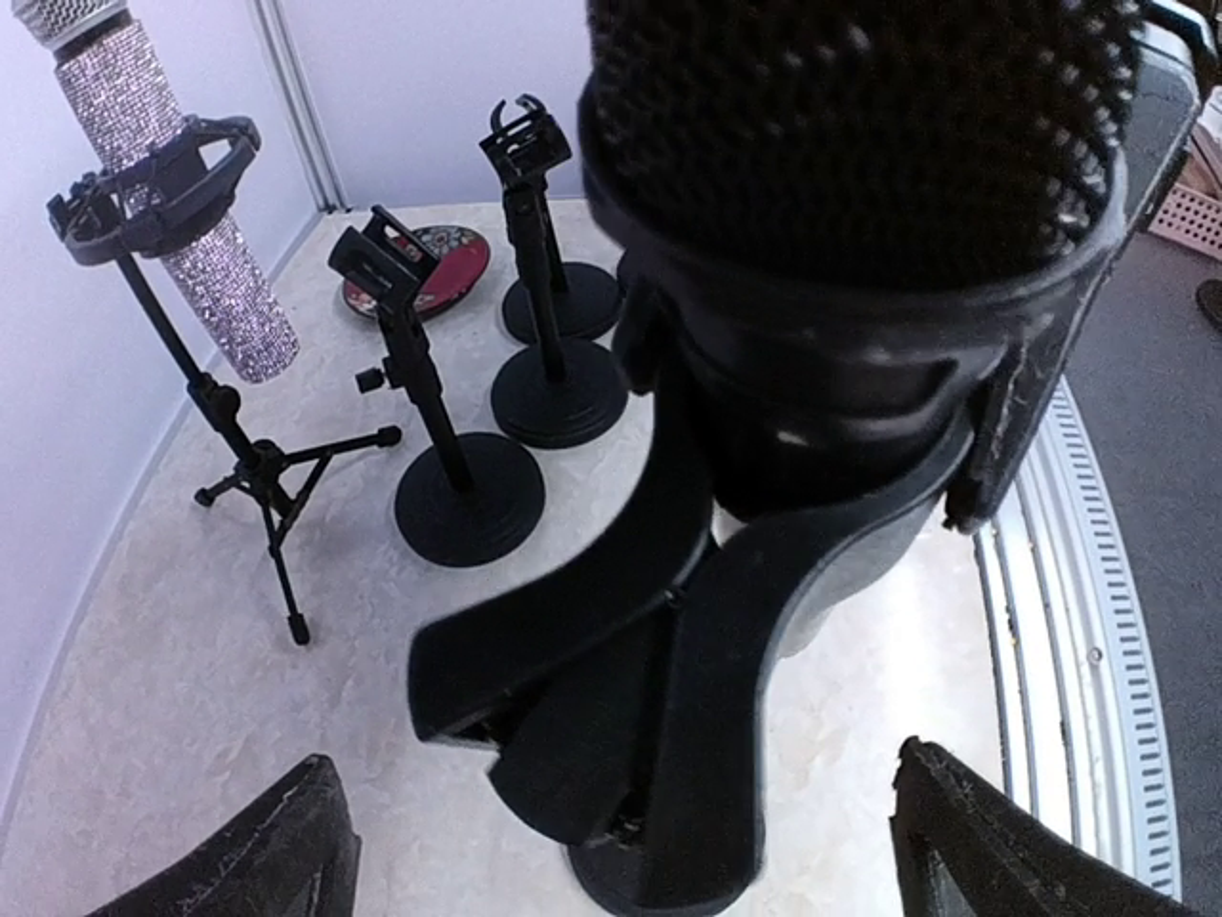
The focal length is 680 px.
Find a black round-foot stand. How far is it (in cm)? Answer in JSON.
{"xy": [455, 526], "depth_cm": 46.4}
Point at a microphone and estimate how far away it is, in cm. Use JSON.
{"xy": [107, 67], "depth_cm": 17.3}
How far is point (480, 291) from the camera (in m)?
0.652
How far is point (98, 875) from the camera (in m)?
0.312
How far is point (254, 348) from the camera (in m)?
0.290
